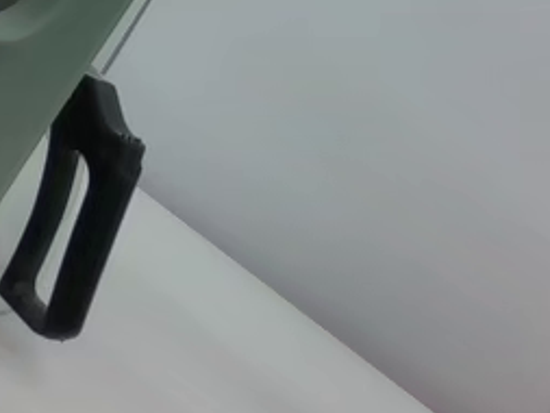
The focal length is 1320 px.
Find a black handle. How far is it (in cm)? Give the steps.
Location: (90, 131)
Edge pixels: (35, 329), (115, 92)
Size in pixels = sqrt((115 - 35)**2 + (329 - 92)**2) = 250 px
True size ~ 10.5 cm
Depth = focal length * true size / size in pixels = 1320 * 10.5 / 250 = 55.4 cm
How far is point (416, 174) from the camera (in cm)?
91.1
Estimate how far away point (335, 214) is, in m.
0.935
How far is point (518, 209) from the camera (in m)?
0.882
